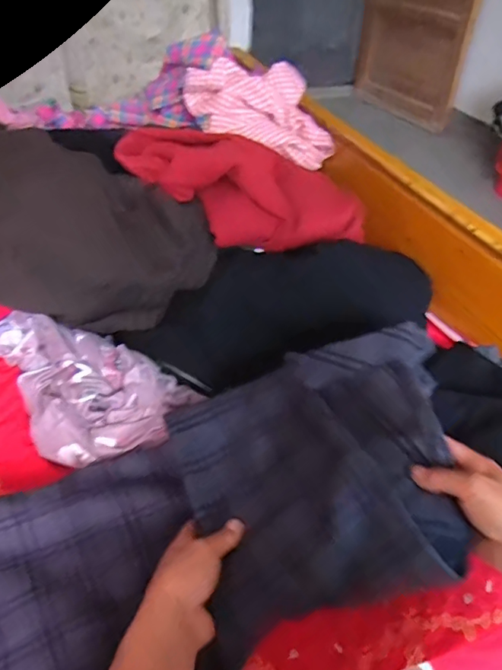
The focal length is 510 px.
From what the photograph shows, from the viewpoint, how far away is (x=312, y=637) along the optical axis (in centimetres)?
46.5

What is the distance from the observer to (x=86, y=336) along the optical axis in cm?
68.4

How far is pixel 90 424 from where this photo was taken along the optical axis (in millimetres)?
600

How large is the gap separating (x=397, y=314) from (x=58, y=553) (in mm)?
477

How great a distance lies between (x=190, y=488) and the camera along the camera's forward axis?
1.647 ft

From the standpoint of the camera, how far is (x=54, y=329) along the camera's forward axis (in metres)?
0.692

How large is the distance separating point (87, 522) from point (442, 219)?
0.579m

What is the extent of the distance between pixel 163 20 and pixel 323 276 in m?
2.090

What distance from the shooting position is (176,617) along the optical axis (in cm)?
38.5

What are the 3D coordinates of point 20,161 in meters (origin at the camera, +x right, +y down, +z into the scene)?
(-0.325, -0.245, 0.724)

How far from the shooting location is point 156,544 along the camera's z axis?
50.1 centimetres

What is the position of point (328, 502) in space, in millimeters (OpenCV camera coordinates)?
(66, 143, 440)

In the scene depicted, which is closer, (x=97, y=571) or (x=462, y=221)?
(x=97, y=571)

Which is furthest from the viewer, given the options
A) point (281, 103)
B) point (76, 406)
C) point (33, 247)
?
point (281, 103)

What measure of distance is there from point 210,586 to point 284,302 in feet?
1.282

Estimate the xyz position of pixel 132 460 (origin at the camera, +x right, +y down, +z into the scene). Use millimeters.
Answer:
(-126, 134, 549)

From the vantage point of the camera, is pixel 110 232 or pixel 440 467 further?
pixel 110 232

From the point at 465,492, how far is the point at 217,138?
582 mm

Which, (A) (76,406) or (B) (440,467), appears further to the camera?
(A) (76,406)

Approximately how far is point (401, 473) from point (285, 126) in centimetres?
72.3

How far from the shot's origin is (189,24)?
234.4 cm

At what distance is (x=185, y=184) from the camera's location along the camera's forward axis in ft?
2.389

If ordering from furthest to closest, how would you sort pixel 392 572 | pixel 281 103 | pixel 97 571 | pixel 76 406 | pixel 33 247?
pixel 281 103 > pixel 33 247 > pixel 76 406 > pixel 97 571 > pixel 392 572
